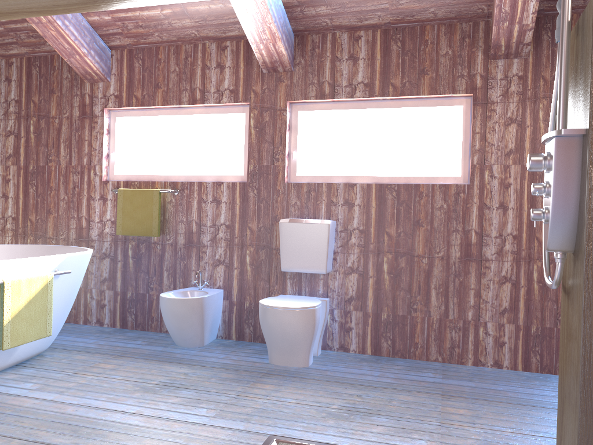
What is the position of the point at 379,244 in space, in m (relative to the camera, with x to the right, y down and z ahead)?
(0.56, 0.15, 3.47)

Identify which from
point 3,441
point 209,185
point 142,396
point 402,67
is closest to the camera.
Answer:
point 3,441

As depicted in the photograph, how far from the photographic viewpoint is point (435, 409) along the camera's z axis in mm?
2507

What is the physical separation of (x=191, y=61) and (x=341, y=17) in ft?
3.93

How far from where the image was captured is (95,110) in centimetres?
415

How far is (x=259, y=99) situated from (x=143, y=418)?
2.31 meters

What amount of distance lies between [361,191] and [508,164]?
0.95 meters

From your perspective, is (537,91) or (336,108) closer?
(537,91)

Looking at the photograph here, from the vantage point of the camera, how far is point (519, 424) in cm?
236

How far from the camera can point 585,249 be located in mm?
1246

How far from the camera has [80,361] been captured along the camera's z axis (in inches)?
123

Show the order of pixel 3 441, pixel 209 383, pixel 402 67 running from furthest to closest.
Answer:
pixel 402 67 → pixel 209 383 → pixel 3 441

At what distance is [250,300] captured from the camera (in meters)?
3.75

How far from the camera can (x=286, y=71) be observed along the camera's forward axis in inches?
144

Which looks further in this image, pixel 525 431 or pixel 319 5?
pixel 319 5

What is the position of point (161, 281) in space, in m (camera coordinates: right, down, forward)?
(-1.04, 0.45, 3.97)

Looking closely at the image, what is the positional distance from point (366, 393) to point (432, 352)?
83 centimetres

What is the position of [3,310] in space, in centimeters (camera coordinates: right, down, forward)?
(-147, 44, 258)

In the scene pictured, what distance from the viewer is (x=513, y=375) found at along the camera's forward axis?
3.11m

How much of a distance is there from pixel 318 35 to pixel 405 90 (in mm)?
737

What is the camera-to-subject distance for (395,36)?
3.44 metres

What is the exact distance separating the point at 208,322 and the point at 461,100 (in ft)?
7.43

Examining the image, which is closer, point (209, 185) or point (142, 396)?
point (142, 396)
